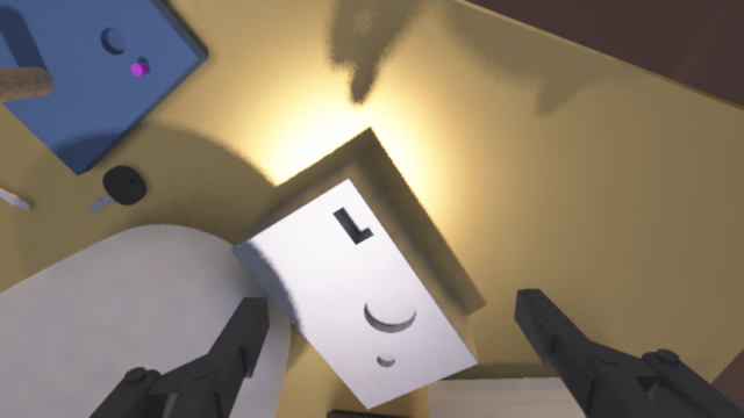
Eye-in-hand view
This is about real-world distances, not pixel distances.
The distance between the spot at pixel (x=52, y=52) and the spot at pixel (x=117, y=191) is 8.6 centimeters.
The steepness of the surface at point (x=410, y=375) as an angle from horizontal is 0°.
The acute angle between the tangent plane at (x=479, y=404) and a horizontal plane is 90°.
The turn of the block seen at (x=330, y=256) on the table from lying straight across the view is 57°.
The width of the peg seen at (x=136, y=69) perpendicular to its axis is 0.6 centimeters.
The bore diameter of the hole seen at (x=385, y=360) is 1.1 centimeters.
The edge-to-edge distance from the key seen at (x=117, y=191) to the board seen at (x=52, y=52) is 0.8 centimeters.
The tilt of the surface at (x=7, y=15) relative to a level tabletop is 0°.
